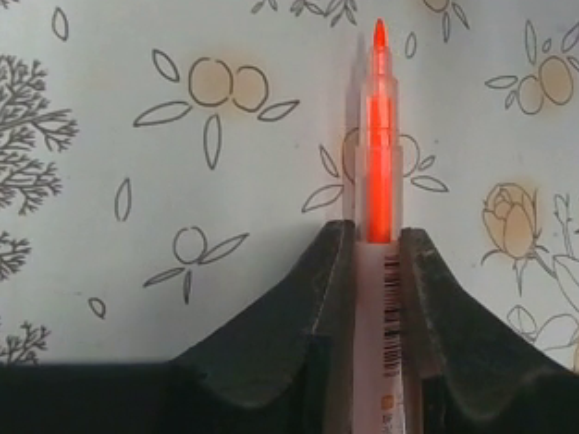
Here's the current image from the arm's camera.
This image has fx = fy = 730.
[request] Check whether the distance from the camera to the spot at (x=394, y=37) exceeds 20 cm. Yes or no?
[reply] No
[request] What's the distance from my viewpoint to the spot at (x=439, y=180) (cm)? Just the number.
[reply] 16.5
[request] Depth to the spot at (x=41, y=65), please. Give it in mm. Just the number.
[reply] 130
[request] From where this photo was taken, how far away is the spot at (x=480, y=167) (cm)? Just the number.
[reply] 16.9
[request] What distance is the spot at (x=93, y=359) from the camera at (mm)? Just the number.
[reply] 136
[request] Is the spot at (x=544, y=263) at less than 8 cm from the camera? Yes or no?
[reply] No
